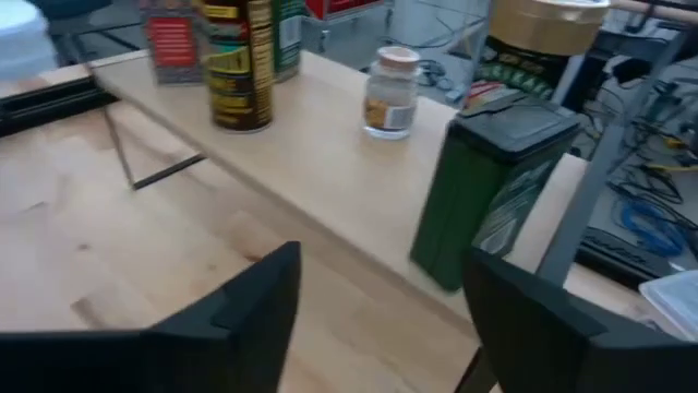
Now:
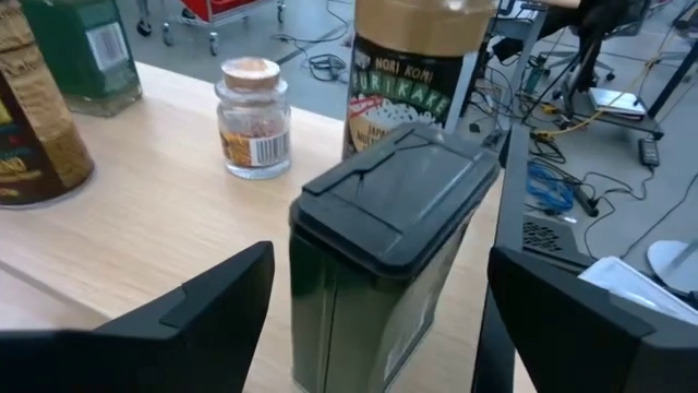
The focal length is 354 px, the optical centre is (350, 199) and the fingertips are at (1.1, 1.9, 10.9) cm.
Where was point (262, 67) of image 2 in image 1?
[407, 53]
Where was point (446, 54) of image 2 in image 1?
[557, 53]
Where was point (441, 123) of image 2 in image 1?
[544, 100]
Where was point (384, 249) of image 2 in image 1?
[503, 144]
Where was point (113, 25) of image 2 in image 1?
[296, 17]
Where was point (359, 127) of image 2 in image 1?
[476, 104]
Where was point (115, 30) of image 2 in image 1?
[295, 20]
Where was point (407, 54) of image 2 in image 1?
[527, 51]
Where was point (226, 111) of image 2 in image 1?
[374, 84]
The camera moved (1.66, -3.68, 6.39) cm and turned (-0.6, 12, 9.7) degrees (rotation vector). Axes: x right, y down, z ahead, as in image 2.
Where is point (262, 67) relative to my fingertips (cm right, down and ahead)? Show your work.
In image 1: (407, 53)
Lens distortion: small
With the camera's turn undone = (407, 53) rotated by (0.6, -12, -9.7) degrees = (307, 48)
Parallax in x = 307 - 262 = 45 px
Pixels from centre = 307 - 350 = -43 px
Depth = (focal length * move right - pixels from centre * move ahead) / parallax = (354 * 1.66 - (-43) * 6.39) / 45 = (587.64 - (-274.77)) / 45 = 862.41 / 45 = 19.2 cm
Right of the camera = (x - centre x) * depth / focal length = (262 - 350) * 19.2 / 354 = -4.8 cm
Down from the camera = (y - centre y) * depth / focal length = (67 - 199) * 19.2 / 354 = -7.2 cm
Offset = (right, down, depth) - fingertips = (-4.8, -7.2, 19.2) - (1.1, 1.9, 10.9) = (-5.9, -9.1, 8.3) cm
If I closed now, would that point be between the fingertips? no
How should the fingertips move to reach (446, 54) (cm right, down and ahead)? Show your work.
In image 1: (557, 53)
Lens distortion: small
With the camera's turn undone = (557, 53) rotated by (0.6, -12, -9.7) degrees = (444, 37)
Parallax in y = 37 - 54 = -17 px
Pixels from centre = 37 - 199 = -162 px
Depth = (focal length * move down - pixels from centre * move ahead) / parallax = (354 * (-3.68) - (-162) * 6.39) / (-17) = (-1302.72 - (-1035.18)) / (-17) = -267.54 / (-17) = 15.7 cm
Right of the camera = (x - centre x) * depth / focal length = (446 - 350) * 15.7 / 354 = 4.3 cm
Down from the camera = (y - centre y) * depth / focal length = (54 - 199) * 15.7 / 354 = -6.4 cm
Offset = (right, down, depth) - fingertips = (4.3, -6.4, 15.7) - (1.1, 1.9, 10.9) = (3.2, -8.3, 4.8) cm
If I closed now, would that point be between the fingertips? no
